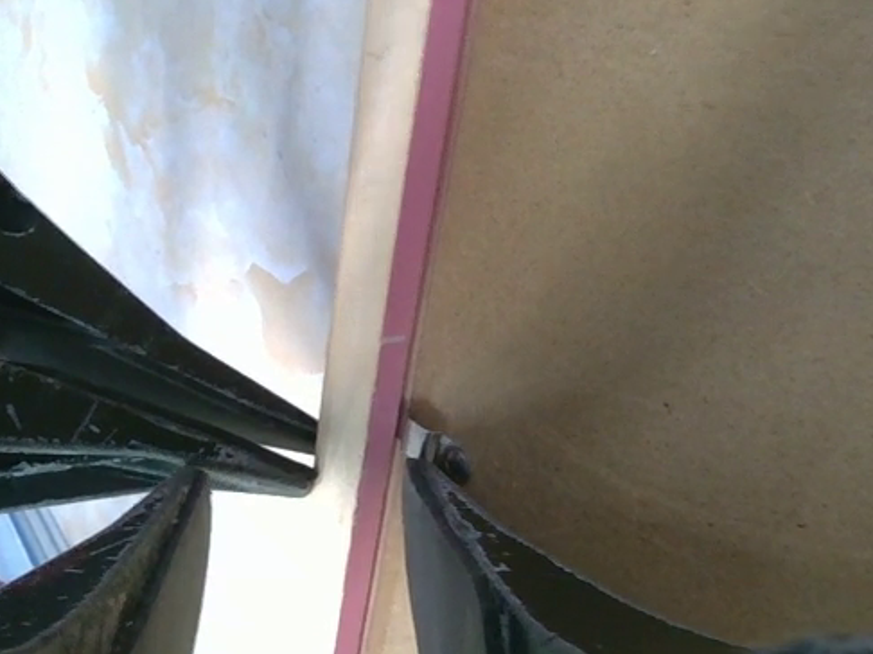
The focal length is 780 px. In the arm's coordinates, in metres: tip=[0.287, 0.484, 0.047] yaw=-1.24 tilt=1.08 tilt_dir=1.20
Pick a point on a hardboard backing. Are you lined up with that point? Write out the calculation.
Hardboard backing: pixel (753, 367)
Spot straight below the gripper: (359, 461)
Error right in the picture ≈ 0.071 m
Error up in the picture ≈ 0.035 m
Picture right, in the arm's axes = (cos(yaw), sin(yaw)) = (cos(-1.24), sin(-1.24)) = (0.325, -0.946)
Picture up, in the arm's axes = (-sin(yaw), cos(yaw)) = (0.946, 0.325)
Move = error right · picture right + error up · picture up = 0.071 · (0.325, -0.946) + 0.035 · (0.946, 0.325) = (0.056, -0.056) m
New position = tip + move = (0.287, 0.484) + (0.056, -0.056) = (0.343, 0.428) m
Distance to move = √(0.056² + (-0.056)²) = 0.079 m
Lined up (within 0.02 m)? 0.079 ≥ 0.02, so no
